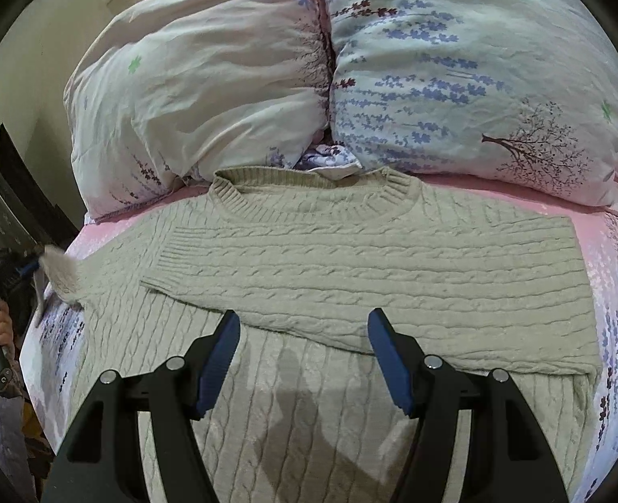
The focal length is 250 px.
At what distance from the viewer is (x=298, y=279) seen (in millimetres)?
182

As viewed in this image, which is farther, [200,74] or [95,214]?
[95,214]

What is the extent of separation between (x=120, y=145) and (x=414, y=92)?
34.5 cm

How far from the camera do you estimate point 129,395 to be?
58mm

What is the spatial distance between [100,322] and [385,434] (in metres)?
0.291

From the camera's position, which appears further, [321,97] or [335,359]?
[321,97]

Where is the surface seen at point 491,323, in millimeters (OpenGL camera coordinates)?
(118, -46, -123)

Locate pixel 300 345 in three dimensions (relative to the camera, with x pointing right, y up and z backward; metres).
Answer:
(-0.005, -0.060, -0.150)

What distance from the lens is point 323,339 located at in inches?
5.85

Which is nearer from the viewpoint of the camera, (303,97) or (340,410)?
(340,410)

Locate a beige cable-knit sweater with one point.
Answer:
(346,280)

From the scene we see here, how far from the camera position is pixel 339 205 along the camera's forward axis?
223 millimetres

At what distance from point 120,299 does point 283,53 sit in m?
0.309

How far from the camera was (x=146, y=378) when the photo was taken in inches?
2.64

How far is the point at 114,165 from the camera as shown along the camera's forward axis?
25.9 cm

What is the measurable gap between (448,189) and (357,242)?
0.338 feet

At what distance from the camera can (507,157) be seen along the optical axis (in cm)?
16.0

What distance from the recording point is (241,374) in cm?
14.4
